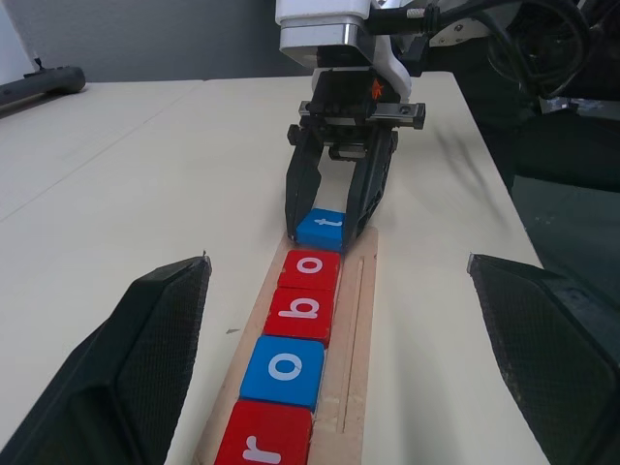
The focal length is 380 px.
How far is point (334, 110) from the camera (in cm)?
22.2
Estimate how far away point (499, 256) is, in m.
0.216
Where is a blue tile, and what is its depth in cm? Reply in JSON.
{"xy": [285, 368], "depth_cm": 14.7}
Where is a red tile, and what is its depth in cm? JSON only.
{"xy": [265, 433], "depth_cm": 12.7}
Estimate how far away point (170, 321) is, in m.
0.075
